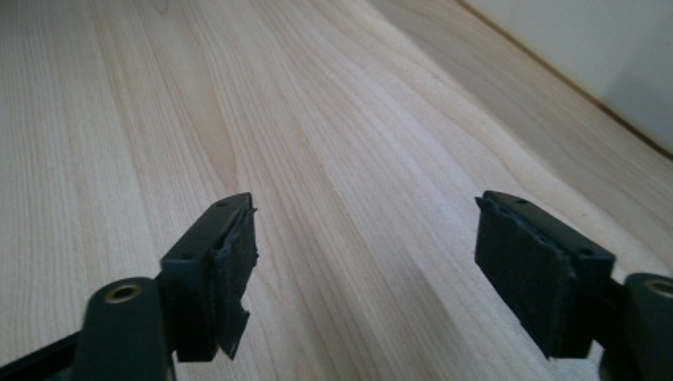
* **the point at x=62, y=51 z distance from camera:** 21 cm
* **distance from camera to the point at x=380, y=108:** 17 cm
* **larger camera distance the point at x=389, y=35 or the point at x=423, y=264:** the point at x=389, y=35
* **Euclidean the point at x=249, y=296–the point at x=380, y=108:** 10 cm
* **range to the point at x=281, y=189:** 15 cm
* **the point at x=389, y=35–the point at x=127, y=234 distance:** 16 cm
* **camera range to the point at x=127, y=234:** 14 cm
* **camera depth of the point at x=249, y=296:** 13 cm
